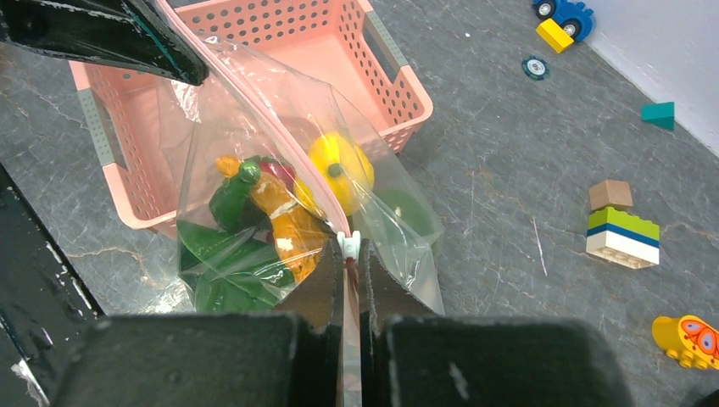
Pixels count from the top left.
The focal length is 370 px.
(1) 30 cm: is the spot at pixel (634,385) farther than that from the camera? Reply YES or NO.
Solution: YES.
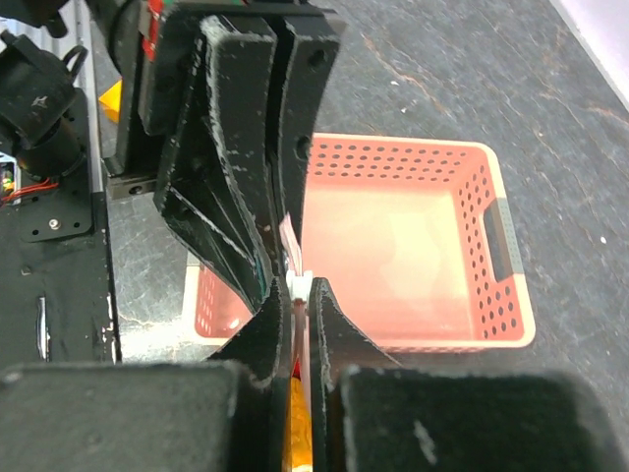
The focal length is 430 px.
(2) 17 cm: is the spot at pixel (58,319) farther than that from the camera? Reply YES or NO.
Solution: YES.
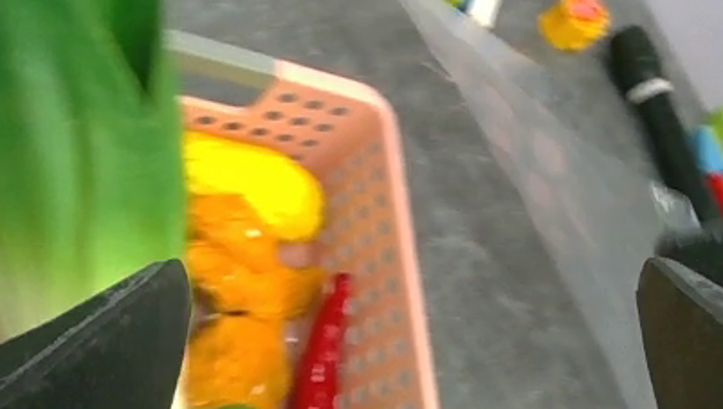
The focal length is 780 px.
(3) 50 cm: is the spot at pixel (684,163) farther than that from the camera? Reply YES or NO.
Solution: YES.
